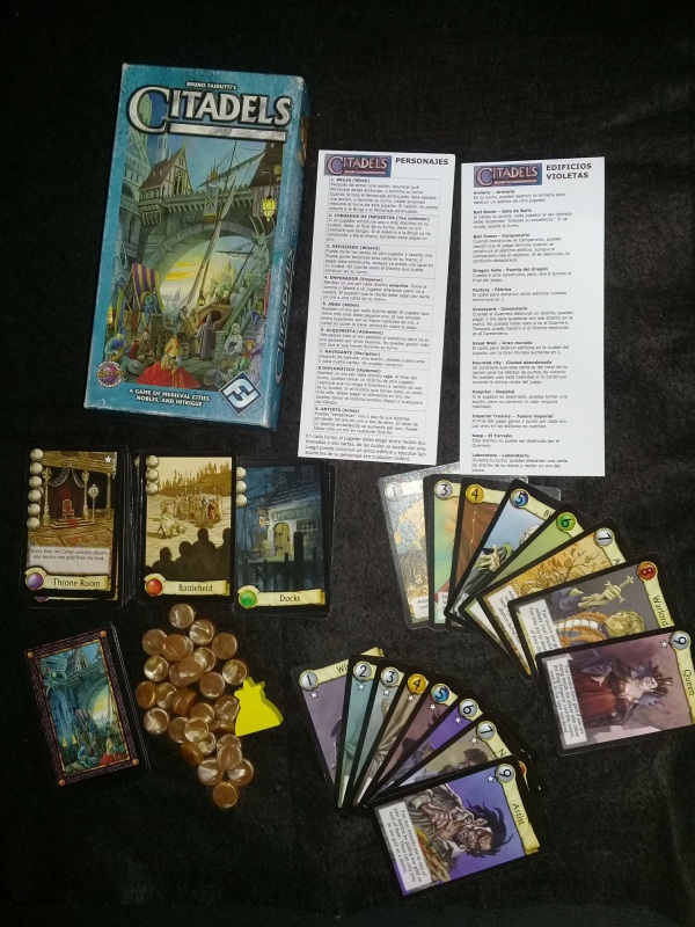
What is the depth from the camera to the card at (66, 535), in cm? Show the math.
Opposite edges: (77, 450), (70, 601)
Physical span across the view ≈ 9.2 cm
Span in the image = √((77 − 70)² + (601 − 450)²) = 151 px
Focal length ≈ 830 px
Depth = focal length × physical span / span in the image = 830 × 9.2 / 151 = 50.6 cm
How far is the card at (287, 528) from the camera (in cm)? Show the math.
Opposite edges: (284, 462), (280, 611)
Physical span across the view ≈ 9.0 cm
Span in the image = √((284 − 280)² + (611 − 462)²) = 149 px
Depth = focal length × physical span / span in the image = 830 × 9.0 / 149 = 50.1 cm
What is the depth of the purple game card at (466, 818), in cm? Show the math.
Opposite edges: (385, 847), (529, 798)
Physical span across the view ≈ 8.7 cm
Span in the image = √((529 − 385)² + (847 − 798)²) = 152 px
Depth = focal length × physical span / span in the image = 830 × 8.7 / 152 = 47.5 cm
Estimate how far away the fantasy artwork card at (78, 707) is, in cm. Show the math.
Opposite edges: (67, 638), (102, 775)
Physical span across the view ≈ 8.3 cm
Span in the image = √((102 − 67)² + (775 − 638)²) = 141 px
Depth = focal length × physical span / span in the image = 830 × 8.3 / 141 = 48.9 cm
